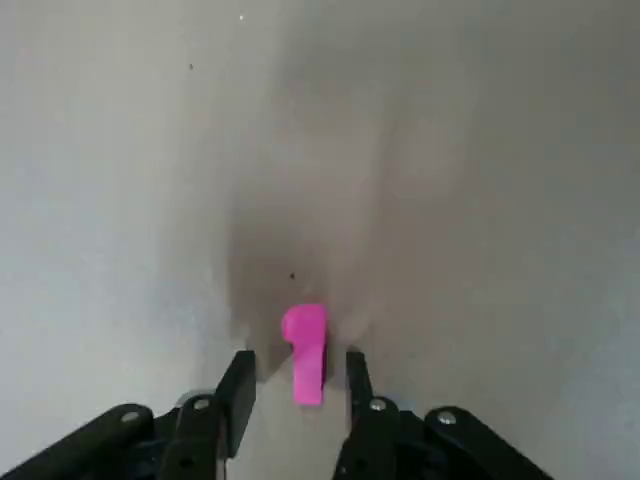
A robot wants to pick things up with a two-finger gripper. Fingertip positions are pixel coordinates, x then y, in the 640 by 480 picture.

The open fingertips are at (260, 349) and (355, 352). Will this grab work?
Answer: Yes

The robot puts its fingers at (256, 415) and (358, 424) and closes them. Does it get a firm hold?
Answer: No

